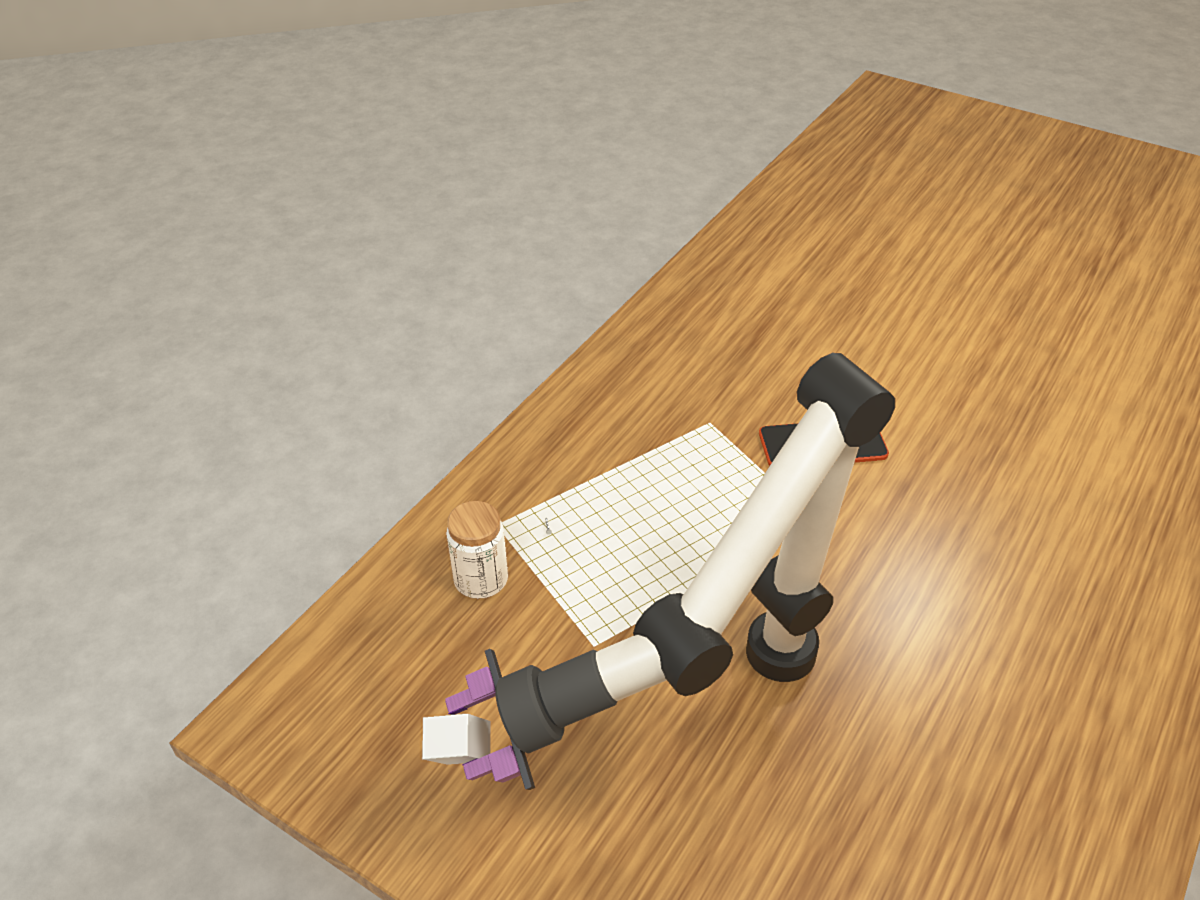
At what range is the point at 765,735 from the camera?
1146 millimetres

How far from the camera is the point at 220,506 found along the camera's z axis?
7.280ft

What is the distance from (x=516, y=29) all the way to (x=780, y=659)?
10.395ft

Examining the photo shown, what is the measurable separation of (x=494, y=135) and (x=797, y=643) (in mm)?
2462

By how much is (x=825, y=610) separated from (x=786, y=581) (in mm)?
64

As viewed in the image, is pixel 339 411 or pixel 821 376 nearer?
pixel 821 376

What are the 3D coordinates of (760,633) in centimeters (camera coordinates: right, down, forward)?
(17.3, 19.8, 119.6)

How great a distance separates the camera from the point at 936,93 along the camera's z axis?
216.0 cm

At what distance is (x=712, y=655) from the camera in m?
0.901

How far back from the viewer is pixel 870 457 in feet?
4.684

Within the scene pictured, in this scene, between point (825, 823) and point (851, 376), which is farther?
point (825, 823)

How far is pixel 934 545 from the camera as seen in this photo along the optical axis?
4.364ft

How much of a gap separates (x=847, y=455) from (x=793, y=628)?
22.1 cm

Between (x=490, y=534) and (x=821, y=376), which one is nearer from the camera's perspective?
(x=821, y=376)

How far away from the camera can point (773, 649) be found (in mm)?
1181

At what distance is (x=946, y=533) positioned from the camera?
4.409ft

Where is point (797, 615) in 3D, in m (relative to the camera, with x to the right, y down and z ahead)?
(0.197, 0.165, 1.108)
